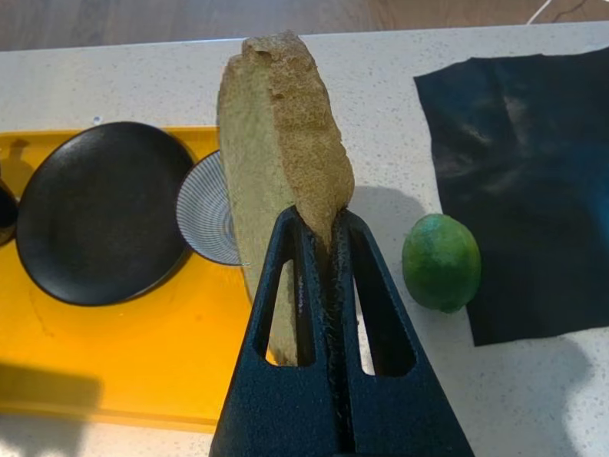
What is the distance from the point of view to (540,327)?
0.429m

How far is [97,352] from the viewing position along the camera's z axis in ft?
1.505

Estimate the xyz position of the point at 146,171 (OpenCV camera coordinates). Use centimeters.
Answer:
(-16.3, -5.9, 50.4)

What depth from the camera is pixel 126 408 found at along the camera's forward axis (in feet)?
1.435

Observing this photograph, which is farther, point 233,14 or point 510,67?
point 233,14

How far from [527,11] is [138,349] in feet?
5.011

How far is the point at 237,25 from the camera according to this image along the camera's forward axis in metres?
1.640

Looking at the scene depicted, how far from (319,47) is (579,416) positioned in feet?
1.416

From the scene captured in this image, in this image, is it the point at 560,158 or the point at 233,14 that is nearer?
the point at 560,158

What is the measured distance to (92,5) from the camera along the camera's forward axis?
5.762ft

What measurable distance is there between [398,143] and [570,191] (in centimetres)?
16.2

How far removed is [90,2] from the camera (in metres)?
1.760

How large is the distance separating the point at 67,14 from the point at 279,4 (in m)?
0.779

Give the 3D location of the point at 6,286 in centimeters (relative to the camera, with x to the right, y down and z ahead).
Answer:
(-30.9, 5.9, 49.3)

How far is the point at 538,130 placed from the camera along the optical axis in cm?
49.2

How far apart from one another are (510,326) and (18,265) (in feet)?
1.578

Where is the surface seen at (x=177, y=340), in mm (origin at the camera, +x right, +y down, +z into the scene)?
(-119, 105, 456)

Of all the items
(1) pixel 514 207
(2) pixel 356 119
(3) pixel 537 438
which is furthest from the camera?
(2) pixel 356 119

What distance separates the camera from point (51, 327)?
47.2cm

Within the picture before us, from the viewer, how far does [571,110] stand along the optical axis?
49.5 centimetres

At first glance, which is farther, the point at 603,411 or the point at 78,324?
the point at 78,324

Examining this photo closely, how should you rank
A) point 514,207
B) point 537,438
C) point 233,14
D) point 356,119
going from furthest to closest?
point 233,14
point 356,119
point 514,207
point 537,438

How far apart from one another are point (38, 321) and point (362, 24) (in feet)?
4.573
